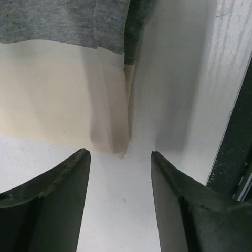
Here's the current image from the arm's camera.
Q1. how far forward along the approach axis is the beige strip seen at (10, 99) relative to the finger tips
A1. ~29 millimeters.

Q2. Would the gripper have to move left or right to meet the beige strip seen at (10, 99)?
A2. Left.

